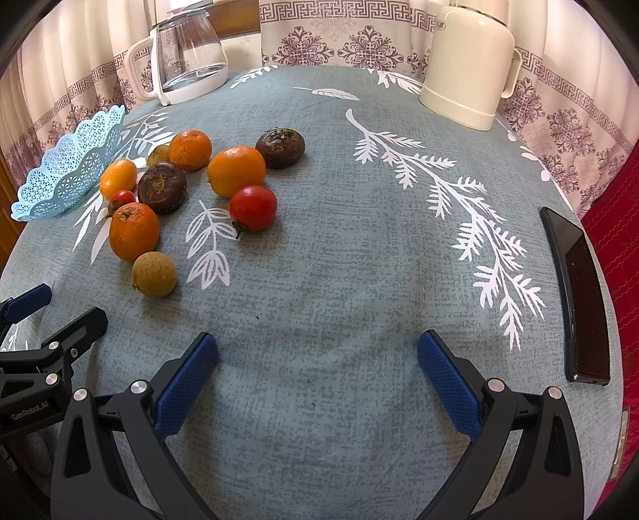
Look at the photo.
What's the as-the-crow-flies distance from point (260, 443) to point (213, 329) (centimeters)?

6.0 centimeters.

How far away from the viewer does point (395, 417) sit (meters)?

0.088 meters.

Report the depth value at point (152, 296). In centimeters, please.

11.4 centimeters.

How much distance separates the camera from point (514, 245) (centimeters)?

14.2 centimeters.

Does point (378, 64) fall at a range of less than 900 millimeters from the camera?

Yes.

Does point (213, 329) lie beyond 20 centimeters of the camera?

No.

